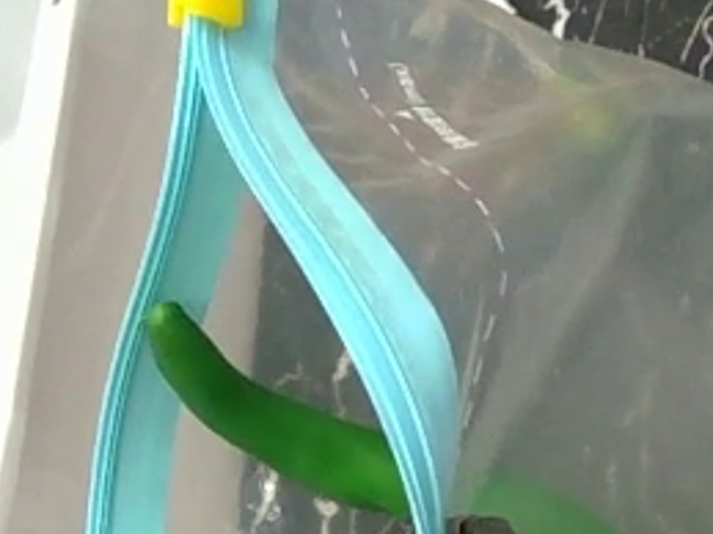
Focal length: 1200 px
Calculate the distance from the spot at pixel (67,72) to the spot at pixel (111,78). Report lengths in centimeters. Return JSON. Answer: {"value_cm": 3.0}
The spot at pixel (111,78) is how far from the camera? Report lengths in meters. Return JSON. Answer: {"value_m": 0.486}
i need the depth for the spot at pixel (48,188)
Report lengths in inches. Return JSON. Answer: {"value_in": 17.1}
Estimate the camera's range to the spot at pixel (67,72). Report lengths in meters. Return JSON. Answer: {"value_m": 0.458}
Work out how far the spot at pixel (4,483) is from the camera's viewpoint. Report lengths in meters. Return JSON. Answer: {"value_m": 0.392}
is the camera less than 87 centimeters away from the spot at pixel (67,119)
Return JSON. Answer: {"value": true}
